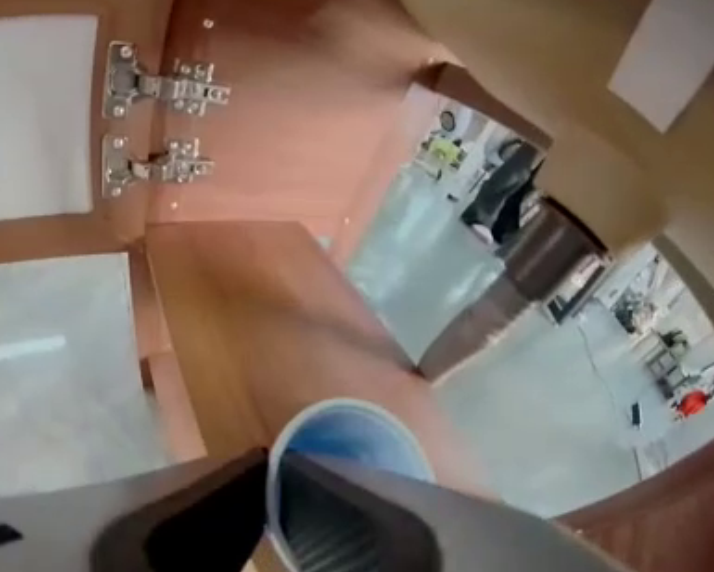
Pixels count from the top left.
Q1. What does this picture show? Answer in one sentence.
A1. A gripper is at a cup with a blue interior beside wooden furniture fitted with metal hinges, with a pale, shiny floor and assorted items in the background.

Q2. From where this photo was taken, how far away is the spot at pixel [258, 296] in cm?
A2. 26.8 cm

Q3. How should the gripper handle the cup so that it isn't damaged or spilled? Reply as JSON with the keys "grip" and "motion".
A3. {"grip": "hold the wall gently but firmly, without squeezing it out of shape", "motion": "move slowly and keep it upright, clear of the nearby wooden surfaces"}

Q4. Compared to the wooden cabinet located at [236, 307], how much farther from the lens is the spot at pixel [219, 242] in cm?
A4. 5.0 cm

